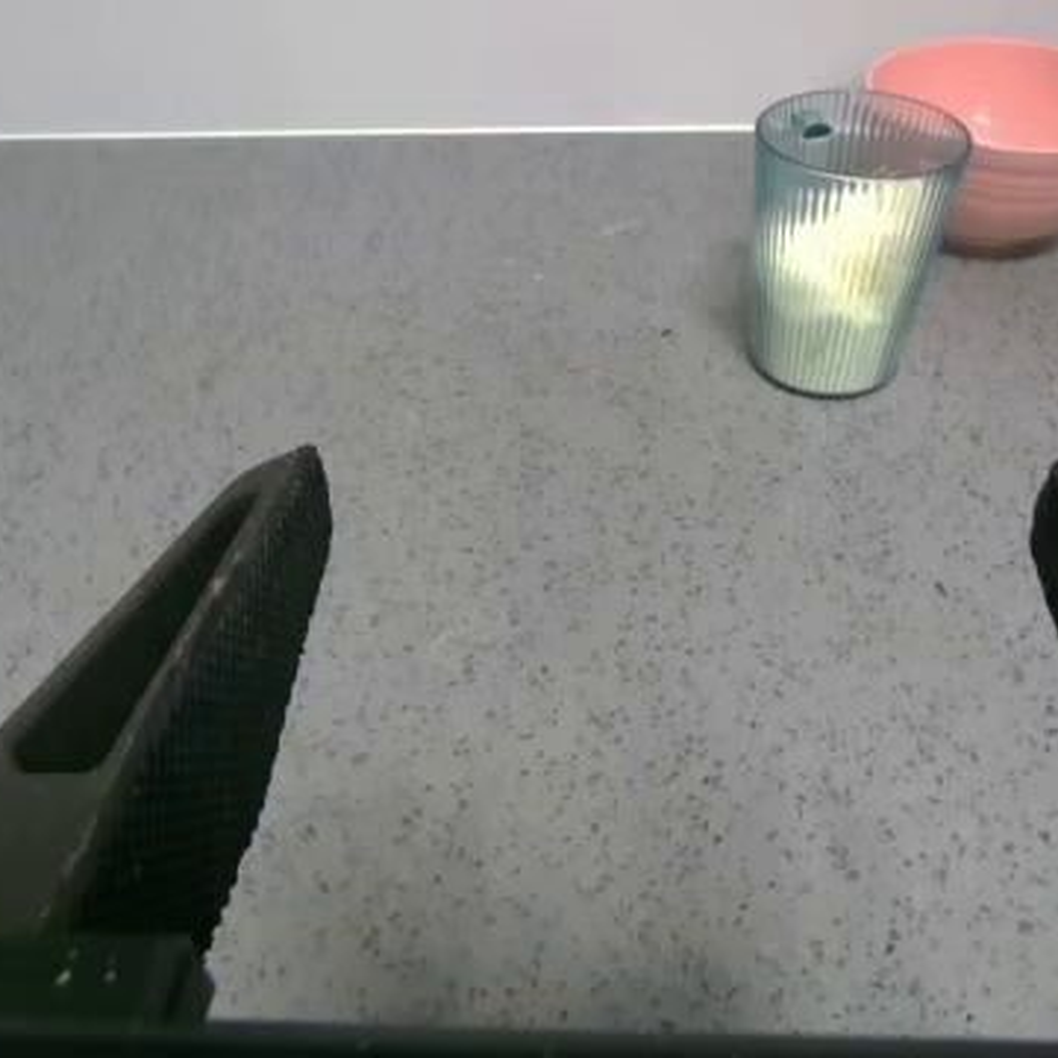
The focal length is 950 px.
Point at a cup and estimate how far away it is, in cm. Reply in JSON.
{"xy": [853, 242], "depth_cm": 36.7}
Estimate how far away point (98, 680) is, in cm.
8.3
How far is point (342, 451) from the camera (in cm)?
40.9
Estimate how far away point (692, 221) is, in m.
0.55
